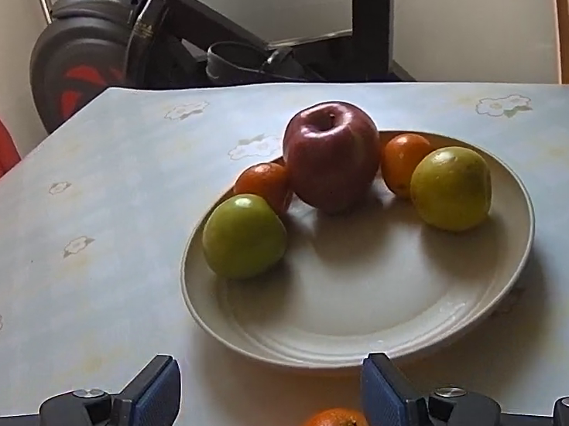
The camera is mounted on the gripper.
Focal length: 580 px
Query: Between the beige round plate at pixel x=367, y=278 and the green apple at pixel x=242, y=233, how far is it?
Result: 72mm
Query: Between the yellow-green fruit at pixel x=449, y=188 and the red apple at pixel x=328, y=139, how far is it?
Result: 76mm
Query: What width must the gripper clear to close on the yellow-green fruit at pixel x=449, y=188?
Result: 45mm
